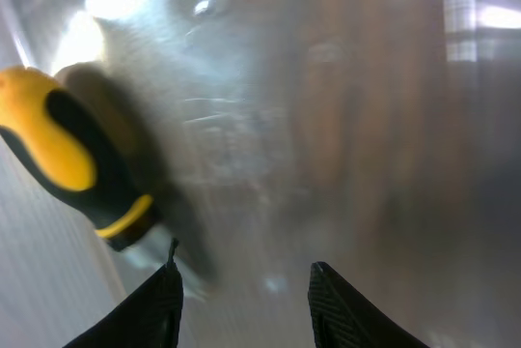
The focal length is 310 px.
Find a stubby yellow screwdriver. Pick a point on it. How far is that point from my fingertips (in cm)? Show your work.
Where the fingertips would meet: at (243, 287), depth ~ 9.5 cm
Stubby yellow screwdriver: at (50, 131), depth ~ 10.2 cm
Ahead = object depth - fingertip depth = 10.2 - 9.5 = 0.7 cm
Right of the fingertips ~ -6.3 cm
Down from the fingertips ~ -4.8 cm
Distance = sqrt(ahead**2 + right**2 + down**2) = sqrt(0.7**2 + (-6.3)**2 + (-4.8)**2) = 8.0 cm
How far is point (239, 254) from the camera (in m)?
0.150
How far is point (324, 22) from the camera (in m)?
0.113
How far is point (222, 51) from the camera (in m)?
0.121
